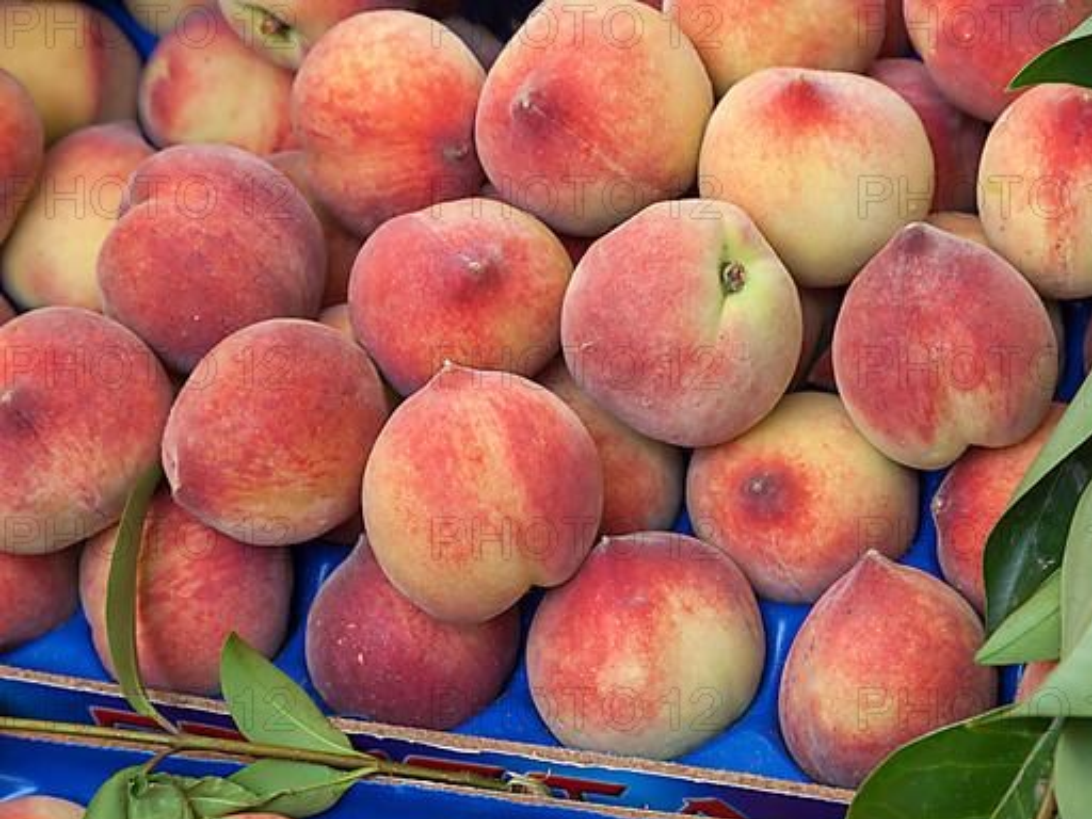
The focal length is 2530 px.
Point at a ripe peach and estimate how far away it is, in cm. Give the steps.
Position in the image: (480, 493)
Endpoints: (427, 611), (532, 382)
Span in the image = sqrt((532 - 427)^2 + (611 - 382)^2) = 252 px
Physical span: about 7.0 cm
Distance from the camera = focal length * physical span / span in the image = 2530 * 7.0 / 252 = 70.3 cm
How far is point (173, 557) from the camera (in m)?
0.760
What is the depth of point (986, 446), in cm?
71.8
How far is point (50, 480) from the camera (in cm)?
75.4
